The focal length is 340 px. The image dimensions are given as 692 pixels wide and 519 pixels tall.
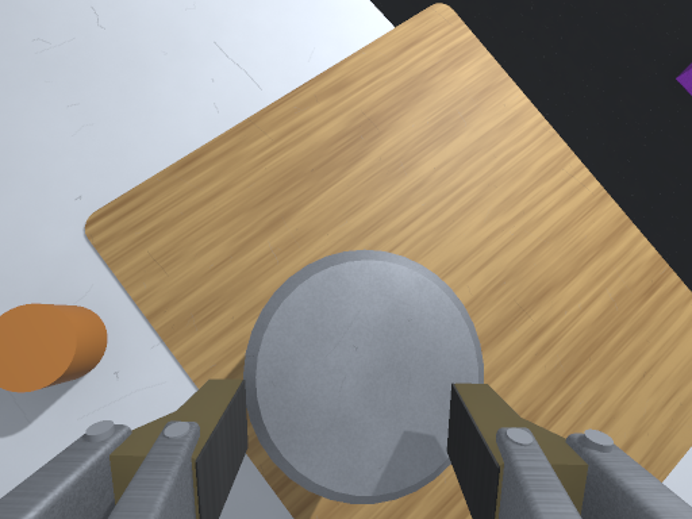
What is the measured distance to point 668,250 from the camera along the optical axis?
1.087 m

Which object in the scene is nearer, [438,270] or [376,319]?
[376,319]

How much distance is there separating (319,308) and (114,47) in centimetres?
24.1

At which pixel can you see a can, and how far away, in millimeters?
(360,375), 99 millimeters

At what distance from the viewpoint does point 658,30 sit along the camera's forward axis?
1.236 metres

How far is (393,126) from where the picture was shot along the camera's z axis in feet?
0.778

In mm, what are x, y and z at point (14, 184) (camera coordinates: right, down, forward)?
(-194, -44, 201)

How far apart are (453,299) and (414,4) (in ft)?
4.361

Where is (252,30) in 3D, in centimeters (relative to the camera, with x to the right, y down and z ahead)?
(-6.5, -15.8, 23.7)

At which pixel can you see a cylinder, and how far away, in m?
(49,345), 0.165 m

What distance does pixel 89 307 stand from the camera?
0.195 metres

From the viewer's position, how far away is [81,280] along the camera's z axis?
0.646 ft

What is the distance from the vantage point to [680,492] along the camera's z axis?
22.2 centimetres

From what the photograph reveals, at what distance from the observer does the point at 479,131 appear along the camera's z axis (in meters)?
0.245

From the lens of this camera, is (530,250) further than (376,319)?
Yes

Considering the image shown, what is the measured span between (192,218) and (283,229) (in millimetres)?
55

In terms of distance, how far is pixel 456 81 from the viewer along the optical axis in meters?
0.249

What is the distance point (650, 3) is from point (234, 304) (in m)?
1.849
